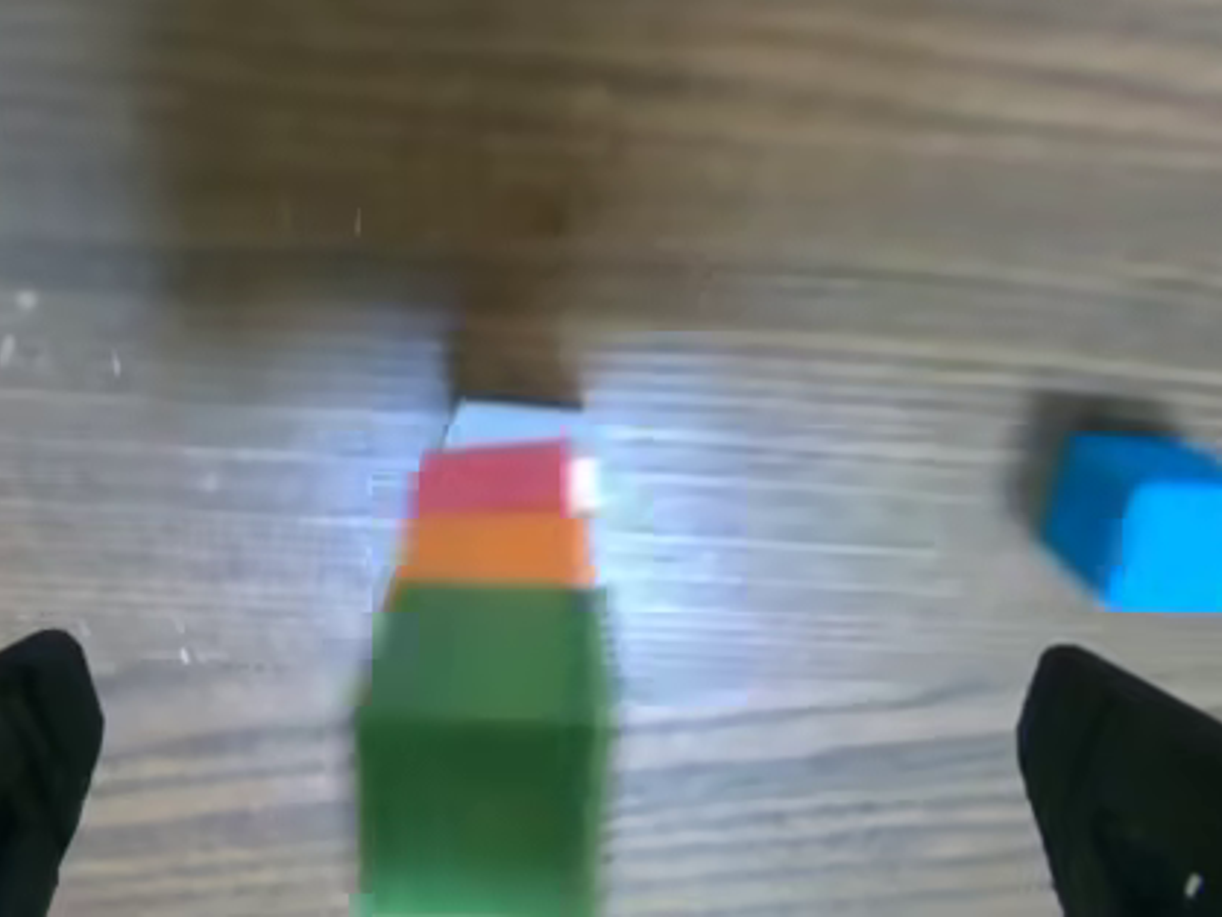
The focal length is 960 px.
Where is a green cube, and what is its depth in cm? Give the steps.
Location: (484, 713)
Endpoints: (358, 751), (608, 751)
Span in the image = 608 - 358 = 250 px
Actual span ≈ 2.3 cm
Distance from the camera = focal length * actual span / span in the image = 960 * 2.3 / 250 = 8.8 cm
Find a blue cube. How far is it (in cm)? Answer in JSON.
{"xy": [1161, 517], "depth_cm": 17.1}
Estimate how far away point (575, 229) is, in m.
0.181
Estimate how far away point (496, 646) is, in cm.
10.0
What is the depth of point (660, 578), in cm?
20.2
